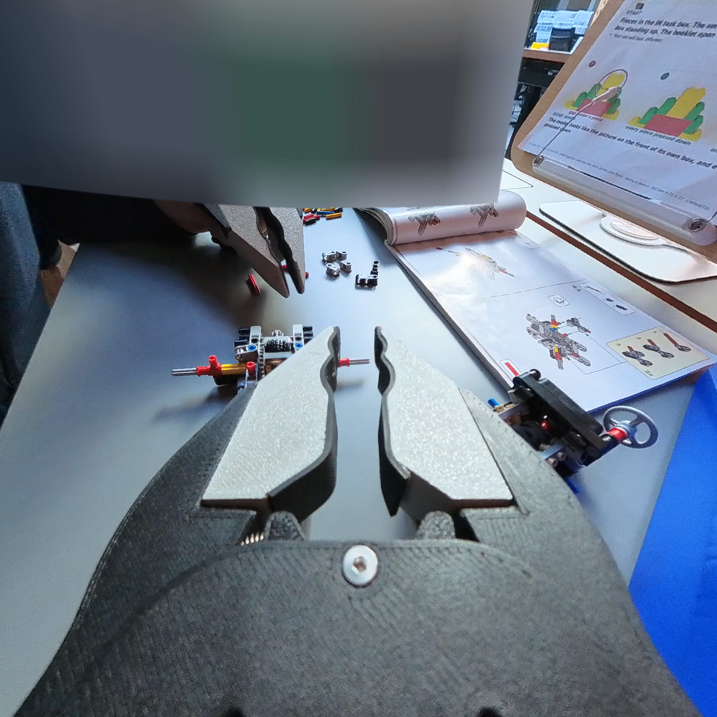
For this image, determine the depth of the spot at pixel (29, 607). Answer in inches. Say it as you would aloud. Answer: Five inches
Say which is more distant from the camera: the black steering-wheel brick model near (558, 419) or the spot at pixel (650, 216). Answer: The spot at pixel (650, 216)
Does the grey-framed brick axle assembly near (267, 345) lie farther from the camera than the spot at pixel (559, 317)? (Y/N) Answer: N
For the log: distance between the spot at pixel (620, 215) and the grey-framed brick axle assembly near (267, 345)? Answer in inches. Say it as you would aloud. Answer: Sixteen inches
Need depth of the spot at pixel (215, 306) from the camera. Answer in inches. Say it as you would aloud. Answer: Eleven inches
